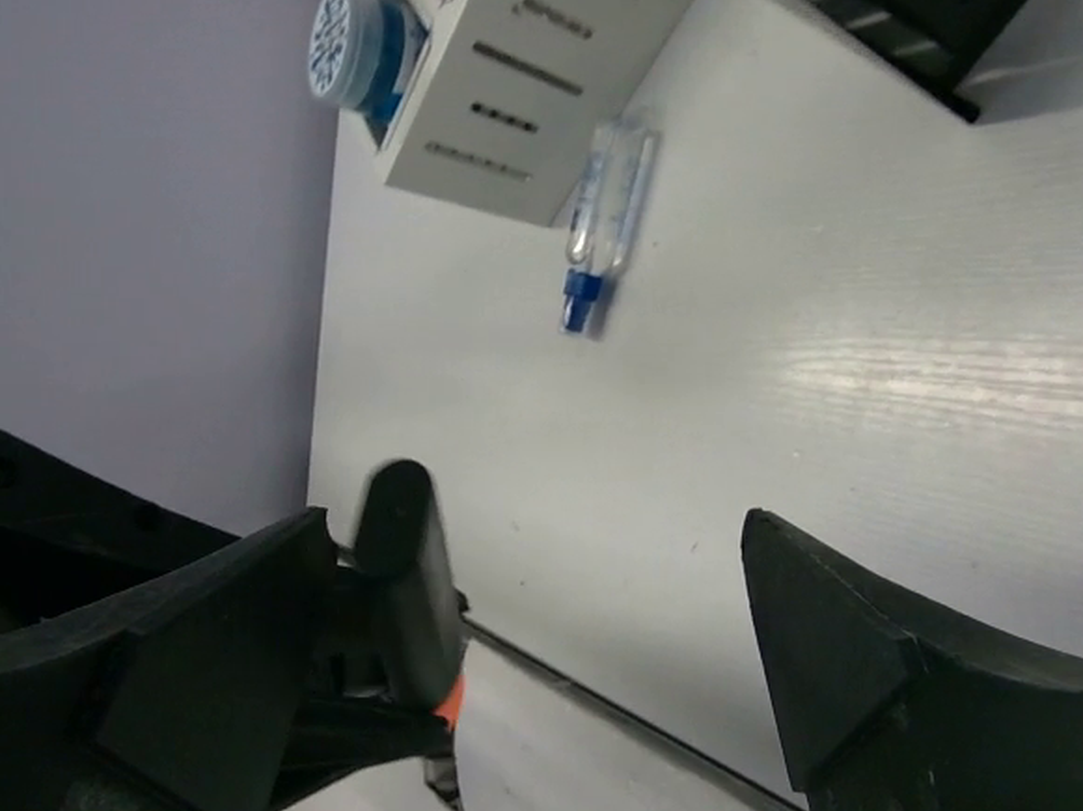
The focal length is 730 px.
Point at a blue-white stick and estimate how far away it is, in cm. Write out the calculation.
Location: (606, 204)
Edge pixels: (576, 332), (629, 122)
Span in pixels = sqrt((629 - 576)**2 + (332 - 122)**2) = 217 px
True span ~ 12.8 cm
Depth = focal length * true span / span in pixels = 730 * 12.8 / 217 = 43.1 cm
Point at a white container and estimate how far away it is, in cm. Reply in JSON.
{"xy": [511, 92], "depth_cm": 41.7}
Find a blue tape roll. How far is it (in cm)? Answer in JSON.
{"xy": [349, 45], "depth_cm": 38.6}
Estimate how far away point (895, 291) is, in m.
0.323
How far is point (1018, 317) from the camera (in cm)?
28.5
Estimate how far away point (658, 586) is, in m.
0.424
